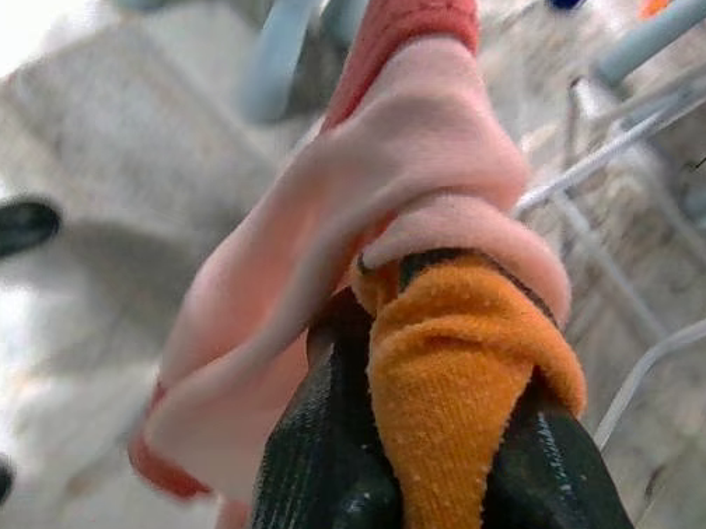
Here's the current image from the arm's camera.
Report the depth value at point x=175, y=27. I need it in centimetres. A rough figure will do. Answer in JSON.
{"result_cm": 90}
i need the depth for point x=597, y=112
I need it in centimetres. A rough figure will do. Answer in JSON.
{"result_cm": 116}
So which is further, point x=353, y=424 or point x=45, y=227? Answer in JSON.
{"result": "point x=45, y=227"}
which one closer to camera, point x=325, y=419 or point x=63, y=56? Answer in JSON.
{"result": "point x=325, y=419"}
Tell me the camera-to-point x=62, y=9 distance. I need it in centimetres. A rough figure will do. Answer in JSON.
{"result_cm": 86}
